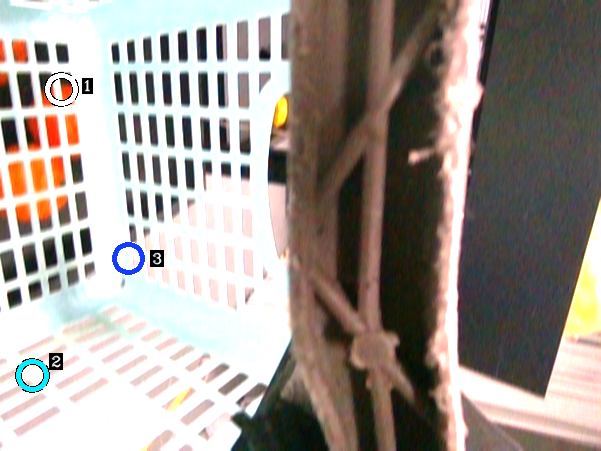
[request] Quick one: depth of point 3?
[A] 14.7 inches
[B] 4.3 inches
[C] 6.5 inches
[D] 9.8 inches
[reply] [A]
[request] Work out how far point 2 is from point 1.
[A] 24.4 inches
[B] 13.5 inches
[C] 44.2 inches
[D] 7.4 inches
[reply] [D]
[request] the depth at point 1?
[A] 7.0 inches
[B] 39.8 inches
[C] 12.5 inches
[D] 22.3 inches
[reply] [C]
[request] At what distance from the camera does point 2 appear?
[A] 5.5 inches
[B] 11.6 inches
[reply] [B]
